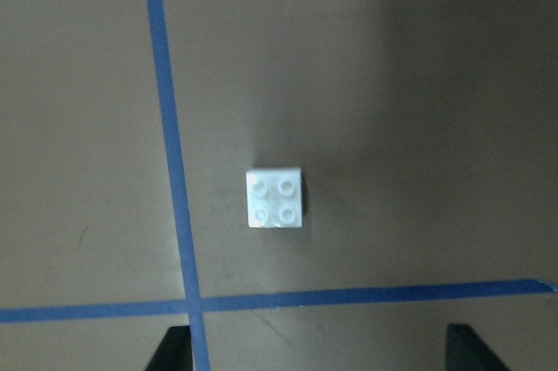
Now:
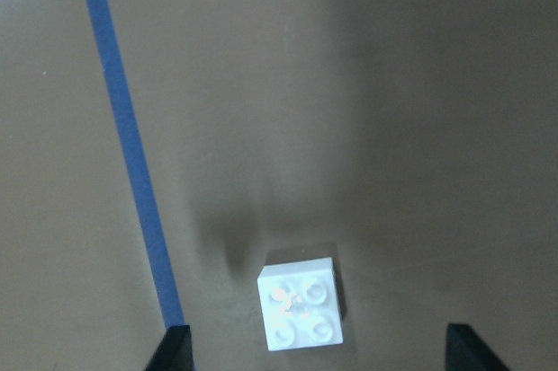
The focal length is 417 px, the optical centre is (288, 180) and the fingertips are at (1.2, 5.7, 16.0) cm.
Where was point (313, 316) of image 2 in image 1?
[283, 205]
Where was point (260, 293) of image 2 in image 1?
[247, 184]
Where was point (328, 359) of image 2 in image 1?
[291, 244]
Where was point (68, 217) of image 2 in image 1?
[107, 113]
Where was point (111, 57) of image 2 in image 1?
out of view
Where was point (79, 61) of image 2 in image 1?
out of view
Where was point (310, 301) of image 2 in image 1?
[281, 193]
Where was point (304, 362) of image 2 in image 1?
[273, 242]
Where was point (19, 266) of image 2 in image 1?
[65, 146]
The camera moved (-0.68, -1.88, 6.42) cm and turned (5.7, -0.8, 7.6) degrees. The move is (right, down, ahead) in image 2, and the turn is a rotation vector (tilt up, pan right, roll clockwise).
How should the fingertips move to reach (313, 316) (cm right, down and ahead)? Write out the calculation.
Same point in image 1: (283, 205)
Lens distortion: small
With the camera's turn undone = (283, 205) rotated by (-5.7, 0.8, -7.6) degrees = (295, 247)
Disparity in y = 247 - 316 = -69 px
Pixels from centre = 247 - 180 = 67 px
Depth = (focal length * move down - pixels from centre * move ahead) / disparity = (417 * (-1.88) - 67 * 6.42) / (-69) = (-783.96 - 430.14) / (-69) = -1214.1 / (-69) = 17.6 cm
Right of the camera = (x - centre x) * depth / focal length = (313 - 288) * 17.6 / 417 = 1.1 cm
Down from the camera = (y - centre y) * depth / focal length = (316 - 180) * 17.6 / 417 = 5.7 cm
Offset = (right, down, depth) - fingertips = (1.1, 5.7, 17.6) - (1.2, 5.7, 16.0) = (-0.1, 0.0, 1.6) cm
Would the fingertips close on that exact spot? maybe
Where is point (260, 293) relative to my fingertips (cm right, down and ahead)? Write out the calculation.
Same point in image 1: (247, 184)
Lens distortion: small
With the camera's turn undone = (247, 184) rotated by (-5.7, 0.8, -7.6) degrees = (256, 231)
Disparity in y = 231 - 293 = -62 px
Pixels from centre = 231 - 180 = 51 px
Depth = (focal length * move down - pixels from centre * move ahead) / disparity = (417 * (-1.88) - 51 * 6.42) / (-62) = (-783.96 - 327.42) / (-62) = -1111.38 / (-62) = 17.9 cm
Right of the camera = (x - centre x) * depth / focal length = (260 - 288) * 17.9 / 417 = -1.2 cm
Down from the camera = (y - centre y) * depth / focal length = (293 - 180) * 17.9 / 417 = 4.9 cm
Offset = (right, down, depth) - fingertips = (-1.2, 4.9, 17.9) - (1.2, 5.7, 16.0) = (-2.4, -0.8, 1.9) cm
Would the fingertips close on that exact spot? no
